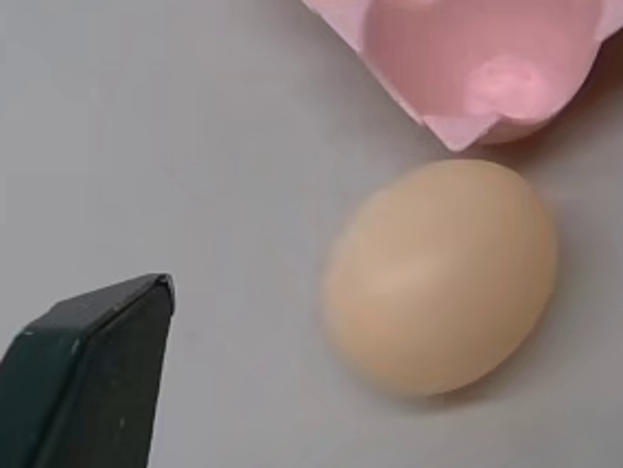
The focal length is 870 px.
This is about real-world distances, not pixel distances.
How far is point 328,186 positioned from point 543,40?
2.25 inches

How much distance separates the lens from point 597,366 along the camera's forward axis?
0.14m

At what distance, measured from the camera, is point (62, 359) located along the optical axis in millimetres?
73

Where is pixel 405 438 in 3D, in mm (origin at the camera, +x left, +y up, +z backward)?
(-16, -35, -146)

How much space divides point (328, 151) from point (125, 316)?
0.11m

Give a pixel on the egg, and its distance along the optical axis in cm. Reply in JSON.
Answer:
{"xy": [440, 278], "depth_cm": 14.2}

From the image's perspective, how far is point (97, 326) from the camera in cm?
7.8

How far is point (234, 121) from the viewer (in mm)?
203

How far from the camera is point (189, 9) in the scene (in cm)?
23.3

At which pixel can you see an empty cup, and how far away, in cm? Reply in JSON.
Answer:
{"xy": [499, 82], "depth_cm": 19.2}

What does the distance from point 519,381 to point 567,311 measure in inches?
0.62

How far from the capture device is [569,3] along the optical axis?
18.0cm

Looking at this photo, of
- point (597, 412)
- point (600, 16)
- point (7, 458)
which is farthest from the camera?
point (600, 16)

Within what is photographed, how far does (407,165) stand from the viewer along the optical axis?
18.0 centimetres

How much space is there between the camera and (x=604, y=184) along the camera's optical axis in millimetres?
164

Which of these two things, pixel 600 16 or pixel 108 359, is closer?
pixel 108 359

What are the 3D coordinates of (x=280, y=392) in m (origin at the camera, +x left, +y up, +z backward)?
(0.005, -0.029, -0.158)

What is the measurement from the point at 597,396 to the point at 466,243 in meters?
0.03

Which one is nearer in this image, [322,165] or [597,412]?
[597,412]
